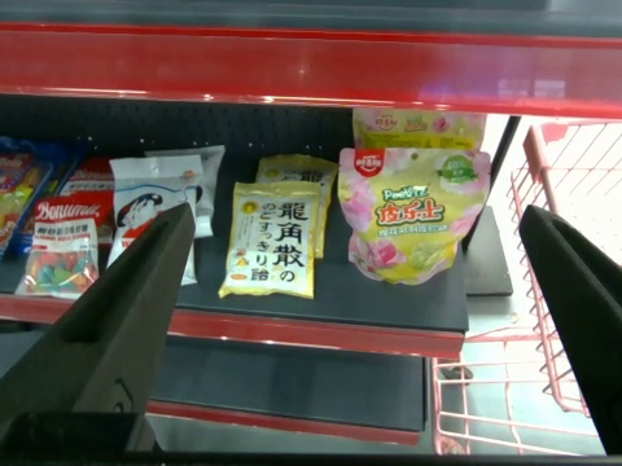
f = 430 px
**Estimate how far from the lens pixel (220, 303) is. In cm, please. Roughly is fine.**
60cm.

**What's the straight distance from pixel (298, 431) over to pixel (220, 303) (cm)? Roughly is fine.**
49cm.

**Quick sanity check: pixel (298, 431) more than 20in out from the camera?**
Yes.

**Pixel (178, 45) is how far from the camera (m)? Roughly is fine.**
0.24m.

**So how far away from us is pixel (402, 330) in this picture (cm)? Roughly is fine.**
58cm.

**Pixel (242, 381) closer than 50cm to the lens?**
No.

